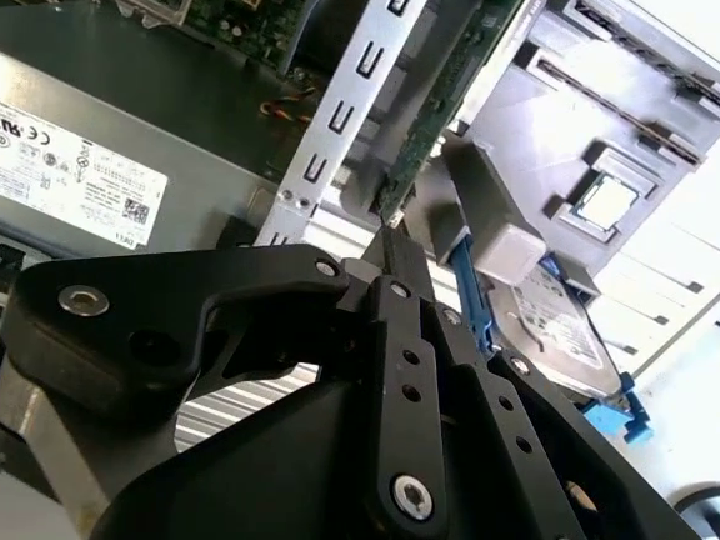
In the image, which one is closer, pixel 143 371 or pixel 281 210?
pixel 143 371

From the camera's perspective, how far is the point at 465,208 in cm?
30.4

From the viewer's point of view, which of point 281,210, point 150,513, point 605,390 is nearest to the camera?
point 150,513

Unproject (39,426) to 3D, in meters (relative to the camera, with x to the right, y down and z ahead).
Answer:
(-0.044, 0.021, 0.068)

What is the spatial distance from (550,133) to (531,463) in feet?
1.015

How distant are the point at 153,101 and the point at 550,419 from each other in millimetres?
201

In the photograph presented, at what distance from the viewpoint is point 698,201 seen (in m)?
0.370

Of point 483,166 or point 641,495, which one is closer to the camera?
point 641,495

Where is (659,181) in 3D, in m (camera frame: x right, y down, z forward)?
(0.216, -0.064, 0.348)

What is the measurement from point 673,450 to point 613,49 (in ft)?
6.135

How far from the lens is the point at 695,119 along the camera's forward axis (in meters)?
0.330

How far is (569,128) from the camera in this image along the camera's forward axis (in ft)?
1.105

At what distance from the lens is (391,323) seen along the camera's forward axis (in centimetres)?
9.9

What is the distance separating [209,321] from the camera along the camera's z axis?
86 millimetres

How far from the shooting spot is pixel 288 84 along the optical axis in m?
0.328

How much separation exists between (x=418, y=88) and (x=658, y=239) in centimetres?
23.0

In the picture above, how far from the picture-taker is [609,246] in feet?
1.250

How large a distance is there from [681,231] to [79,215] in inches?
16.32

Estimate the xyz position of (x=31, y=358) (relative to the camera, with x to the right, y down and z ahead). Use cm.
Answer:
(-4.4, 1.2, 6.7)

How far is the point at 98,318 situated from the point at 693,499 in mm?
2402

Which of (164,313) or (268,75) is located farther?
(268,75)

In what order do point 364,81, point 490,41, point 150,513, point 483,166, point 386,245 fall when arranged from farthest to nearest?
1. point 483,166
2. point 490,41
3. point 364,81
4. point 386,245
5. point 150,513

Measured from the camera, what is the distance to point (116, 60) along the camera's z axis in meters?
0.230
